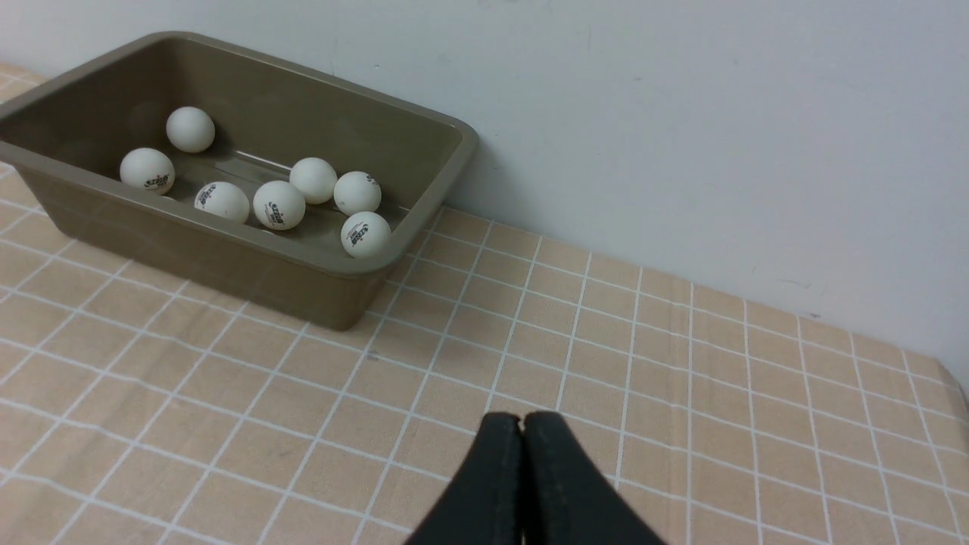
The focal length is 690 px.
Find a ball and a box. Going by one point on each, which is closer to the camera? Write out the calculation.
Ball: at (277, 201), depth ≈ 54.4 cm
Box: at (291, 114), depth ≈ 60.9 cm
Depths: 54.4 < 60.9
Closer to the camera: ball
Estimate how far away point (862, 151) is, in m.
0.521
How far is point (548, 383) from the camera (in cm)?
50.2
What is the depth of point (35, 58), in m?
0.671
